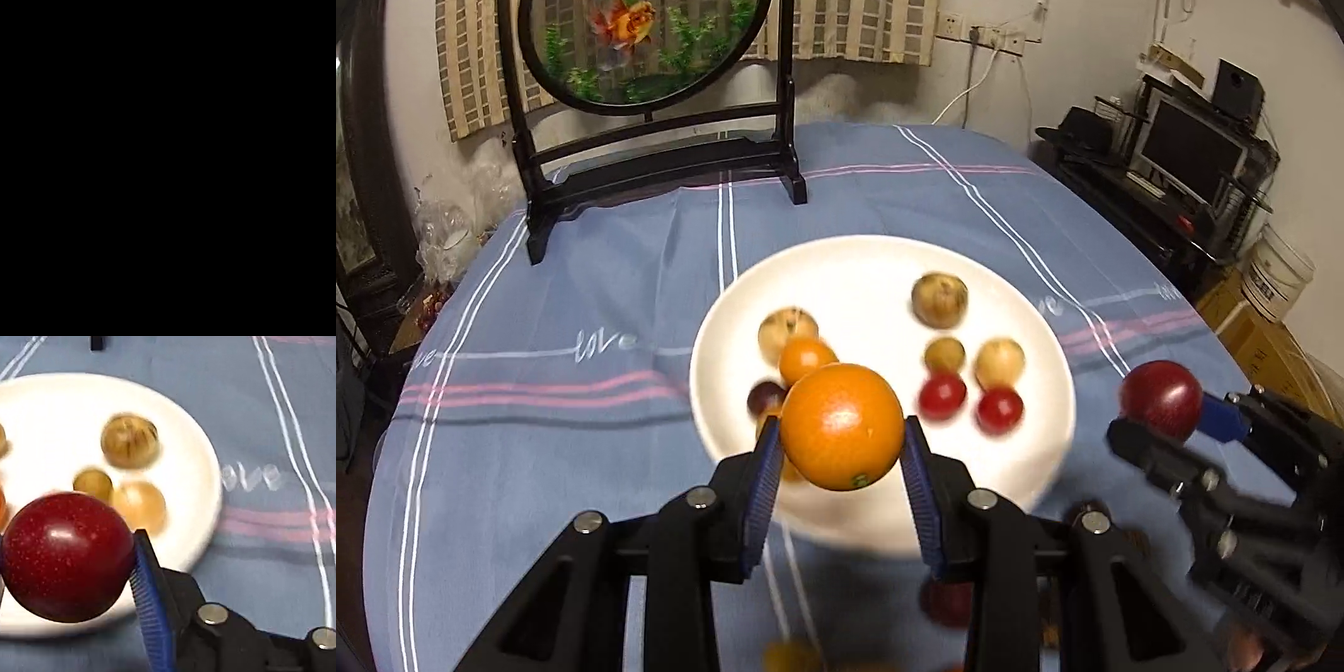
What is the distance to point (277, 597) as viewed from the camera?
0.778ft

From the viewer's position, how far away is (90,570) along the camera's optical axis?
0.099 m

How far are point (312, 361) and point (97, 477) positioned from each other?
0.337 metres

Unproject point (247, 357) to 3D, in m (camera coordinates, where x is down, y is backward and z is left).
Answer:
(-0.170, -0.442, -0.102)

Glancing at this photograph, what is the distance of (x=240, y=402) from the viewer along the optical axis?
379 mm

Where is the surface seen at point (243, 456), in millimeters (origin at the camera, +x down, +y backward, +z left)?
(-38, -320, -64)

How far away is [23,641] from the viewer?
0.201m

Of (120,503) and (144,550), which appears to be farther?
(120,503)

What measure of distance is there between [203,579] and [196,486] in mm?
66

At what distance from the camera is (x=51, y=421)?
0.331 m

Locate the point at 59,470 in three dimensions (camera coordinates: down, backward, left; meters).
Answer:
(-0.026, -0.297, 0.085)

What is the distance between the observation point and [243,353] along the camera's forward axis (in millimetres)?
447

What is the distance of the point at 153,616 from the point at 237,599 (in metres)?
0.157

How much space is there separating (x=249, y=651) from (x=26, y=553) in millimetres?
61

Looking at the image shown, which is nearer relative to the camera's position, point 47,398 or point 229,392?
point 47,398

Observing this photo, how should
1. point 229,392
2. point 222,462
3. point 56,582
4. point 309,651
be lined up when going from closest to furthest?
point 309,651, point 56,582, point 222,462, point 229,392

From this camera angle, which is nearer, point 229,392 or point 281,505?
point 281,505

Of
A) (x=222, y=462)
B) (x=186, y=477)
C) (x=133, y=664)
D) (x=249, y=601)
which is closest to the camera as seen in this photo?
(x=133, y=664)

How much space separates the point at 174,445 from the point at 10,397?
162 mm

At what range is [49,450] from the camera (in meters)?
0.310

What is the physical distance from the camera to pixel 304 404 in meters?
0.379

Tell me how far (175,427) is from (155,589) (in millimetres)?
232

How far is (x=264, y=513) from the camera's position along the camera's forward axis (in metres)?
0.281
